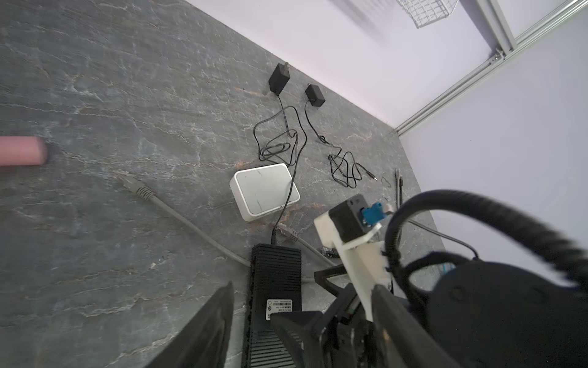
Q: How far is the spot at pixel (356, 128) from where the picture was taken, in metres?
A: Depth: 0.663 metres.
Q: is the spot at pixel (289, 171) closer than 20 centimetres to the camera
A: no
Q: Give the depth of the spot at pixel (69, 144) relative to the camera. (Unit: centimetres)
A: 22.5 centimetres, roughly.
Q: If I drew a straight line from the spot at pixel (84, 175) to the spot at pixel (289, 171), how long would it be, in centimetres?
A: Roughly 28.1 centimetres in a straight line.
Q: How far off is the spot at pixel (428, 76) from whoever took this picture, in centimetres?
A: 73.2 centimetres from the camera.
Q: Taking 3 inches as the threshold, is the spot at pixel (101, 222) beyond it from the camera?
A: yes
